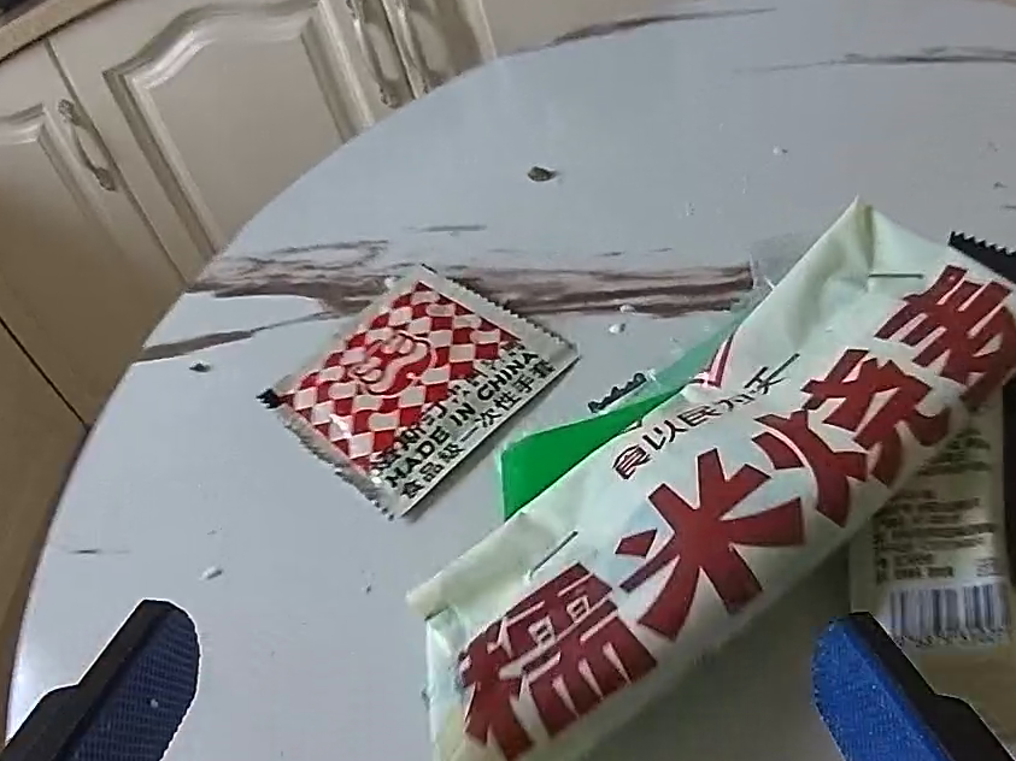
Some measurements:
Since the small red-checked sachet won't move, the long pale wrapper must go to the left in the image to meet it.
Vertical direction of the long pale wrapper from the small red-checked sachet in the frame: down
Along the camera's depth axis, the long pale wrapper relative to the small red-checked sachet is closer.
